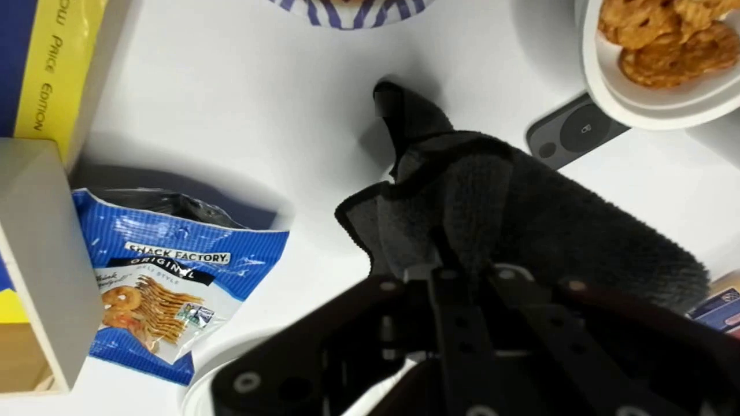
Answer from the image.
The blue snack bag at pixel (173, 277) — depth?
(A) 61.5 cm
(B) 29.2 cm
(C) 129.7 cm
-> B
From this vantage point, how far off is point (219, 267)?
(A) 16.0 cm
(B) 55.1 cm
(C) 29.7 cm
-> C
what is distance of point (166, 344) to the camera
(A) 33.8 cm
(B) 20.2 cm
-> A
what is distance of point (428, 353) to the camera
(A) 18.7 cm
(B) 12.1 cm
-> B
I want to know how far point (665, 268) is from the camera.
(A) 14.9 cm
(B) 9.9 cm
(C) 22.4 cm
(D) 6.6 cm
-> A
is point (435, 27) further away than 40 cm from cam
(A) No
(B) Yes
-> A
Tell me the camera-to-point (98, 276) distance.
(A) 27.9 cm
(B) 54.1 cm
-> A
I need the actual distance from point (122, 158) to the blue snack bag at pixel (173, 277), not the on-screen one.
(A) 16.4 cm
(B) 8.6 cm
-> B
